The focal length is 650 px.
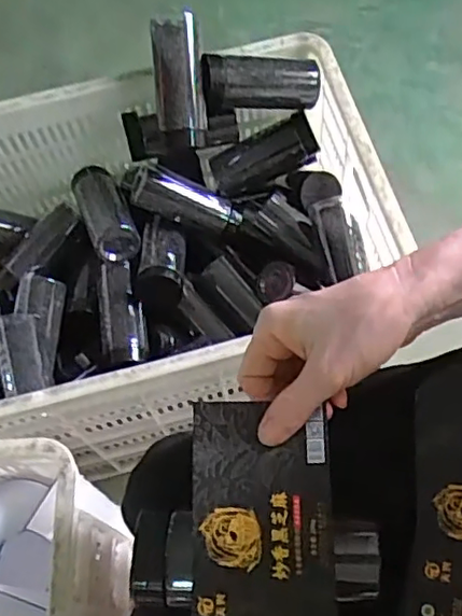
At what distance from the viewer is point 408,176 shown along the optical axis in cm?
120.4

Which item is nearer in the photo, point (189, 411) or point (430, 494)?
point (430, 494)

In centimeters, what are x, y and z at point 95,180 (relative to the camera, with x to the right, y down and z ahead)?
(-19.4, -18.0, 99.1)

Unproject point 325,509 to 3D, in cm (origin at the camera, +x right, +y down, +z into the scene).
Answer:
(5.8, 12.4, 38.3)

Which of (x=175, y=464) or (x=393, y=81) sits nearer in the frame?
(x=175, y=464)

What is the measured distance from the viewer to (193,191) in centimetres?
95.1

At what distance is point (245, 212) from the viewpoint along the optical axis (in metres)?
1.002

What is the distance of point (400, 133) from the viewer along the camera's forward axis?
1241mm

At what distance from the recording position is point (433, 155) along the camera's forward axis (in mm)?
1232

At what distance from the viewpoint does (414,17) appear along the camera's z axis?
4.678 feet

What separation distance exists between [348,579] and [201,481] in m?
0.112

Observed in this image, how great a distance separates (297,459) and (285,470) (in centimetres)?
1.0

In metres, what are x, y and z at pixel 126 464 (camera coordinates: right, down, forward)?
(-0.160, 0.242, 0.985)

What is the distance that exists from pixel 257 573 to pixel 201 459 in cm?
7.7

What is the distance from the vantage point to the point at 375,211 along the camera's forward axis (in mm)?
818

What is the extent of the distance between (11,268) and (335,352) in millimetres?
713

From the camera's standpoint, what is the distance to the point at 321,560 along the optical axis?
371mm

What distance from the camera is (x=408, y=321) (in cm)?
37.1

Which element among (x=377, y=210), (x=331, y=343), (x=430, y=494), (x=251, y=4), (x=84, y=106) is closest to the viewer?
(x=331, y=343)

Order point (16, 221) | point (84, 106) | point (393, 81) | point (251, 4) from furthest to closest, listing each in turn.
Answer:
point (251, 4)
point (393, 81)
point (16, 221)
point (84, 106)

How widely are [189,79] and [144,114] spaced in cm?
9.5

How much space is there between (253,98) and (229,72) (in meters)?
0.043
